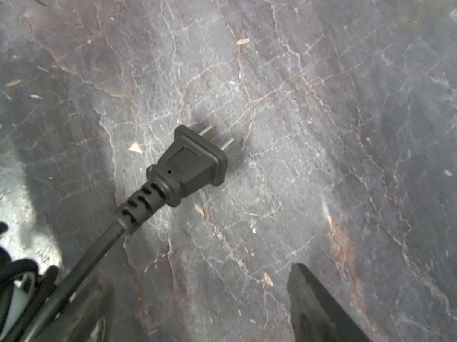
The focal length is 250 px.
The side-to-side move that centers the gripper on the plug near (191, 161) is 0.3 centimeters to the left.
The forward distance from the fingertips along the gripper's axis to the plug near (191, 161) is 3.5 centimeters.
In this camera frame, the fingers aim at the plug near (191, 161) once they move up.
